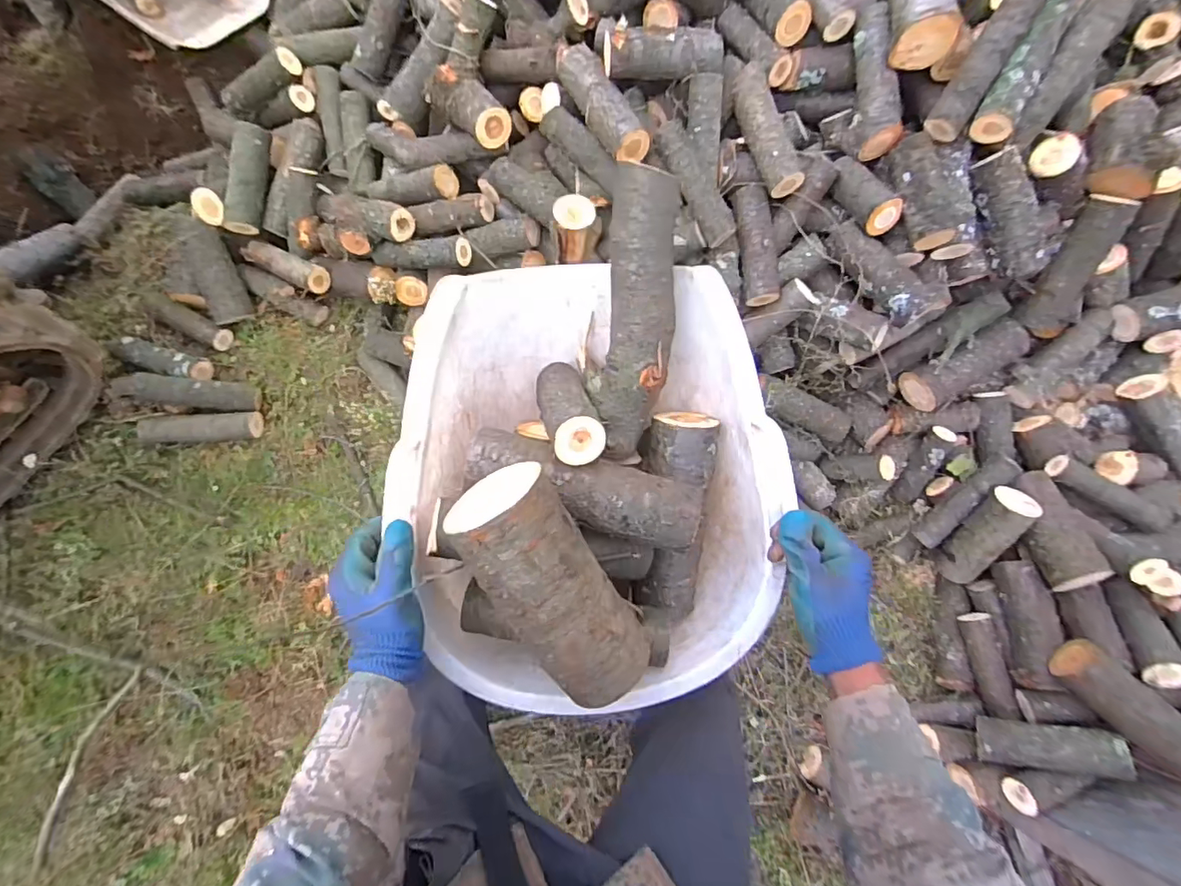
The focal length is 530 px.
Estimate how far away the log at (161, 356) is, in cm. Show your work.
Opposite edges: (108, 343), (214, 375)
True size ≈ 25.6 cm
Apparent size = sqrt((214 - 108)^2 + (375 - 343)^2) = 111 px
Distance from the camera = focal length * true size / apparent size = 530 * 25.6 / 111 = 122.2 cm
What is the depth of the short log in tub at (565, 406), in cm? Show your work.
Opposite edges: (549, 364), (588, 464)
True size ≈ 10.4 cm
Apparent size = sqrt((588 - 549)^2 + (464 - 364)^2) = 107 px
Distance from the camera = focal length * true size / apparent size = 530 * 10.4 / 107 = 51.5 cm
